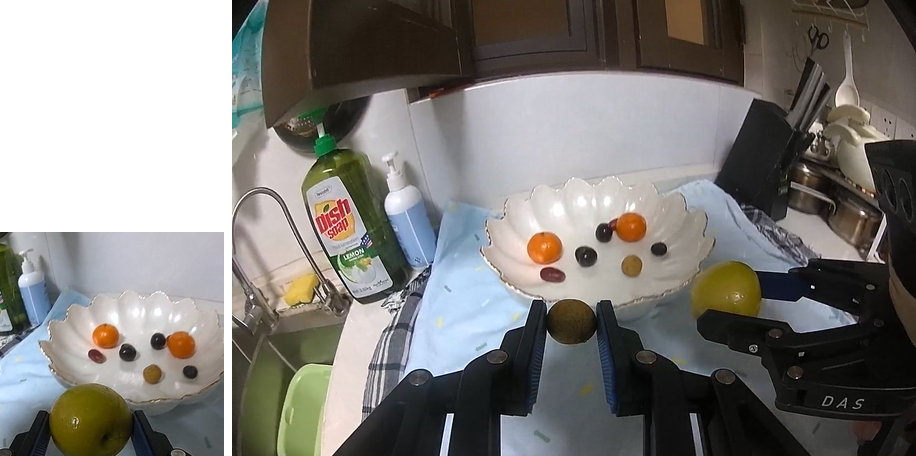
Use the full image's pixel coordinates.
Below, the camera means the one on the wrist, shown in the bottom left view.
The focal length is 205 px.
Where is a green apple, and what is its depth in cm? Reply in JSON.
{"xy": [90, 423], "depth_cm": 9.6}
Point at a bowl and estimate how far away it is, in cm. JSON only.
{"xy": [216, 330], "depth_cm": 27.4}
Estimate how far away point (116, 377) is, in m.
0.298
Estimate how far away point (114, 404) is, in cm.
10.3
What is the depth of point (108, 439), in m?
0.098
